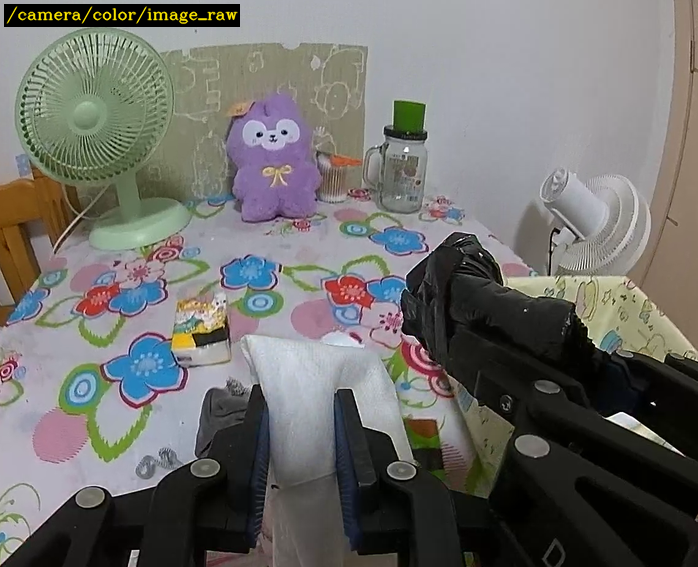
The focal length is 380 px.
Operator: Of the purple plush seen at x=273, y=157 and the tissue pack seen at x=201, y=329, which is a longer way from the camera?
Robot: In this photo, of the purple plush seen at x=273, y=157 and the tissue pack seen at x=201, y=329, the more distant one is the purple plush.
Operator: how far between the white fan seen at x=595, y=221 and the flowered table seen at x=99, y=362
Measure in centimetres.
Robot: The white fan seen at x=595, y=221 and the flowered table seen at x=99, y=362 sit about 91.3 cm from each other.
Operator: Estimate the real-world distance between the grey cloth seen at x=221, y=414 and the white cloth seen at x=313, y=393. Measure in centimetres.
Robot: The estimated distance from the white cloth seen at x=313, y=393 to the grey cloth seen at x=221, y=414 is 12.3 cm.
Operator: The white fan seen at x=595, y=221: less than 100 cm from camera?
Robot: Yes
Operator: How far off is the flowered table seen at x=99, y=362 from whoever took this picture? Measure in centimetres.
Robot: Measured from the camera, the flowered table seen at x=99, y=362 is 28.9 cm away.
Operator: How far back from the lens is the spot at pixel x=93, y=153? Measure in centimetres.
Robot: Measured from the camera, the spot at pixel x=93, y=153 is 36.2 cm away.
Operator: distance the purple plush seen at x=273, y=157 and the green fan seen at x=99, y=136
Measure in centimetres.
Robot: The segment joining the purple plush seen at x=273, y=157 and the green fan seen at x=99, y=136 has a length of 26.2 cm.
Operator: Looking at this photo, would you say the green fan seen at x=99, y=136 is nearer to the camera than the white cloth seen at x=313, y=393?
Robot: No
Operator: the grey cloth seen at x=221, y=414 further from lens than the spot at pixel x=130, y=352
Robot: No
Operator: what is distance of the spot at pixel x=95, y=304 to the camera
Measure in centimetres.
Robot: In camera coordinates, the spot at pixel x=95, y=304 has a depth of 36.3 cm.
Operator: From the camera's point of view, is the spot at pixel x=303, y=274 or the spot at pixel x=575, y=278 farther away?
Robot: Between the spot at pixel x=303, y=274 and the spot at pixel x=575, y=278, the one that lies farther from the camera is the spot at pixel x=303, y=274.
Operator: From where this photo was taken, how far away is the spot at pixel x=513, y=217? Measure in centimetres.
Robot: Judging by eye, the spot at pixel x=513, y=217 is 88.3 cm from the camera.
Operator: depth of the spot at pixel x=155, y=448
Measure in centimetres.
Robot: Measured from the camera, the spot at pixel x=155, y=448 is 22.9 cm away.
